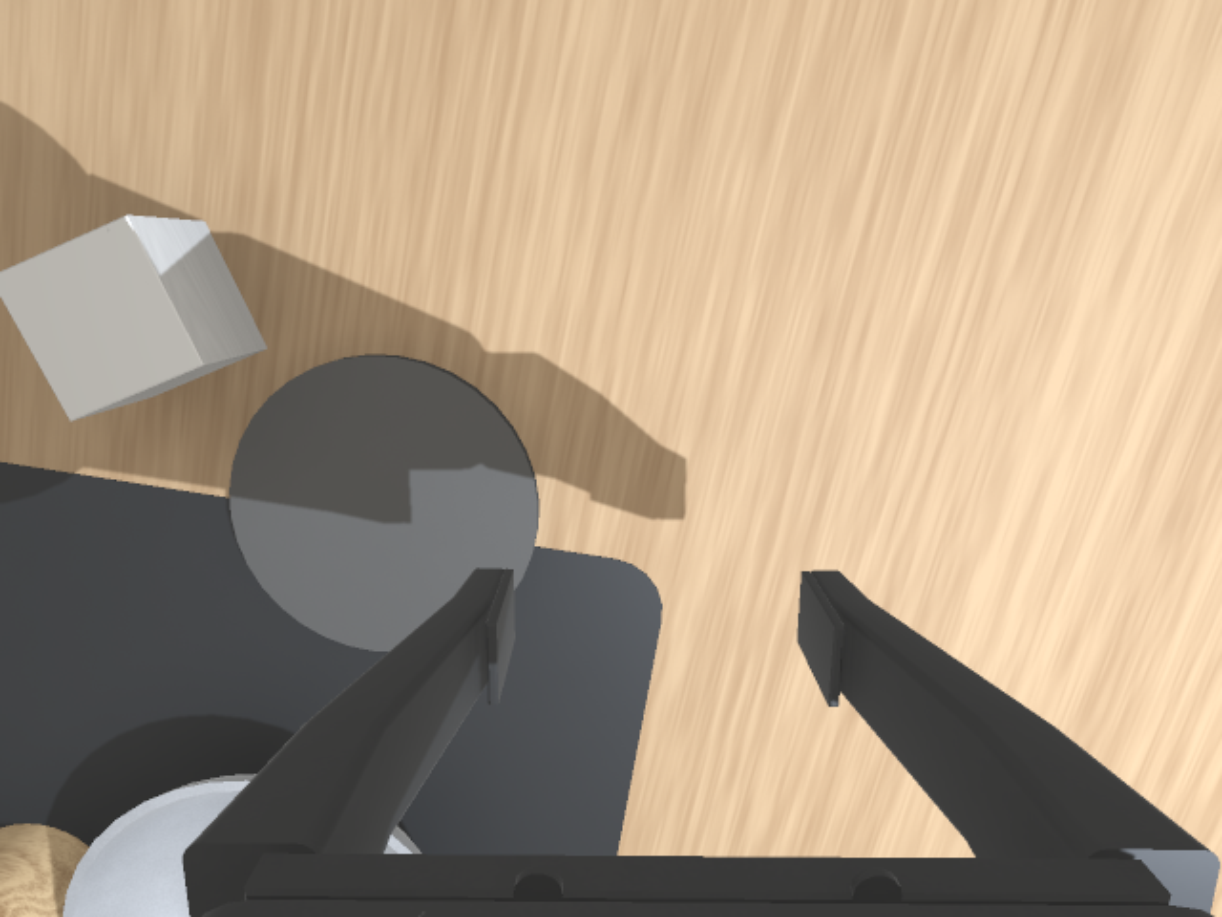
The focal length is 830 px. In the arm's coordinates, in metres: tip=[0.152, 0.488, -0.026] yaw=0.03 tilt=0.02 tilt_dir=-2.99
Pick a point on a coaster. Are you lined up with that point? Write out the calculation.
Coaster: pixel (379, 495)
Where the gripper would land: (649, 522)
Offset right in the picture ≈ -0.074 m
Offset up in the picture ≈ 0.008 m
Picture right, in the arm's axes = (cos(yaw), sin(yaw)) = (cos(0.03), sin(0.03)) = (1.000, 0.030)
Picture up, in the arm's axes = (-sin(yaw), cos(yaw)) = (-0.030, 1.000)
Move = offset right × picture right + offset up × picture up = -0.074 × (1.000, 0.030) + 0.008 × (-0.030, 1.000) = (-0.074, 0.006) m
Goal = tip + move = (0.152, 0.488) + (-0.074, 0.006) = (0.078, 0.494) m
Distance to move = √((-0.074)² + 0.006²) = 0.074 m
Lined up (within 0.02 m)? 0.074 ≥ 0.02, so no
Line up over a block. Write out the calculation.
Block: pixel (128, 312)
Where the gripper would land: (649, 522)
Offset right in the picture ≈ -0.118 m
Offset up in the picture ≈ 0.060 m
Picture right, in the arm's axes = (cos(yaw), sin(yaw)) = (cos(0.03), sin(0.03)) = (1.000, 0.030)
Picture up, in the arm's axes = (-sin(yaw), cos(yaw)) = (-0.030, 1.000)
Move = offset right × picture right + offset up × picture up = -0.118 × (1.000, 0.030) + 0.060 × (-0.030, 1.000) = (-0.120, 0.056) m
Goal = tip + move = (0.152, 0.488) + (-0.120, 0.056) = (0.032, 0.544) m
Distance to move = √((-0.120)² + 0.056²) = 0.132 m
Lined up before the move (within 0.02 m)? 0.132 ≥ 0.02, so no
